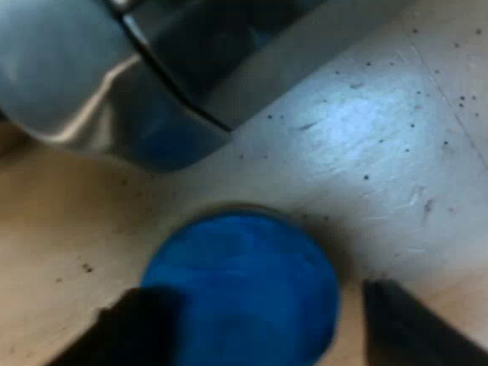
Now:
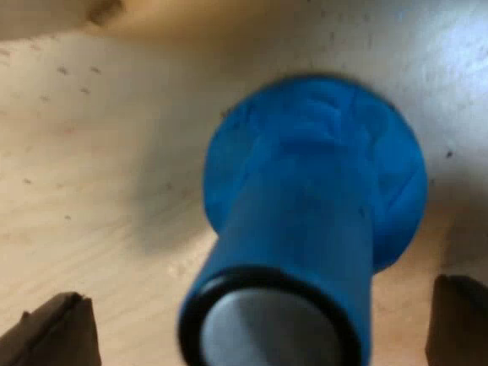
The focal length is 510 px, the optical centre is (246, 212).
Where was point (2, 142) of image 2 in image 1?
out of view
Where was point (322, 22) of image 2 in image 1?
[146, 199]
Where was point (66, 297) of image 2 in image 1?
on the gripper
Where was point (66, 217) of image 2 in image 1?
out of view
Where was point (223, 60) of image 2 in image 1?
[68, 232]
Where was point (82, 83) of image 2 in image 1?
out of view
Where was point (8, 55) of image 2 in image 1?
out of view
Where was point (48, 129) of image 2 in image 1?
out of view
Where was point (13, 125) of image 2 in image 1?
out of view
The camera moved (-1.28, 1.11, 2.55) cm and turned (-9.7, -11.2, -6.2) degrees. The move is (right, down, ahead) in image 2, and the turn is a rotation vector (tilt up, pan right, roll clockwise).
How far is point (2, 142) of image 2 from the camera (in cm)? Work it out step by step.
In image 1: out of view, so can't triangulate
Depth ~ 12.5 cm
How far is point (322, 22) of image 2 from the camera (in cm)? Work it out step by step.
In image 1: (146, 199)
Lens distortion: small
With the camera's turn undone = (146, 199) rotated by (9.7, 11.2, 6.2) degrees = (253, 107)
Shift in y = 107 - 22 = 85 px
Pixels from centre = 107 - 212 = -105 px
Depth = (focal length * move down - pixels from centre * move ahead) / shift = (510 * 1.11 - (-105) * 2.55) / 85 = (566.1 - (-267.75)) / 85 = 833.85 / 85 = 9.8 cm
